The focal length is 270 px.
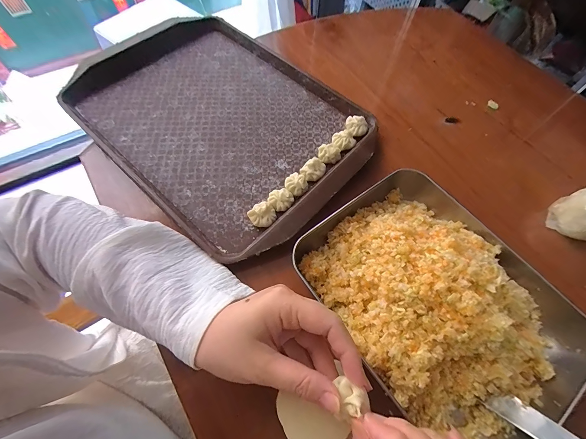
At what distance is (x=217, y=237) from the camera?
32.2 centimetres

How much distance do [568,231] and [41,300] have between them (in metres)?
0.597

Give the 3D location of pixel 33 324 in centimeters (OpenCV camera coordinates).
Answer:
(-26.5, 10.7, 27.6)

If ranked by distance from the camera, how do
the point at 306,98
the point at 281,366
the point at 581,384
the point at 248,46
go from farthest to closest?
the point at 248,46
the point at 306,98
the point at 581,384
the point at 281,366

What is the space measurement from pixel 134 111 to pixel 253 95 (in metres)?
0.180

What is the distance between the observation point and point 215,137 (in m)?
0.386

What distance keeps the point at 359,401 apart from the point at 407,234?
6.12 inches

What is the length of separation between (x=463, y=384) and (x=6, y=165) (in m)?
1.772

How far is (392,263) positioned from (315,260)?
78mm

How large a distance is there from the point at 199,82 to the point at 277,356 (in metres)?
0.431

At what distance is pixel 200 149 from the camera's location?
0.376 meters

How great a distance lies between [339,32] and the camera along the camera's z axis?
527 millimetres

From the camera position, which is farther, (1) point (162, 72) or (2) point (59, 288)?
(1) point (162, 72)

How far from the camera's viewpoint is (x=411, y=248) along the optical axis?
262 millimetres

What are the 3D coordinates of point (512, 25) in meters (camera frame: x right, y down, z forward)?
(0.594, -0.526, 0.733)

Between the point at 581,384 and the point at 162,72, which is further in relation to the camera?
the point at 162,72

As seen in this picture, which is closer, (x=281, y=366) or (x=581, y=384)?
(x=281, y=366)

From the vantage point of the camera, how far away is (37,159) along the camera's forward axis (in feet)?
4.047

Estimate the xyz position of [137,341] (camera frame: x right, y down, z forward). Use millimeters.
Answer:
(-242, 190, 420)

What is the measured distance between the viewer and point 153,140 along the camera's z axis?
15.06 inches

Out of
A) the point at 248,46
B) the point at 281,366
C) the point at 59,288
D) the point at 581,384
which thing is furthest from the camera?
the point at 248,46

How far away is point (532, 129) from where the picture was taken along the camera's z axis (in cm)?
43.1

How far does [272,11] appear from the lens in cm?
113.1
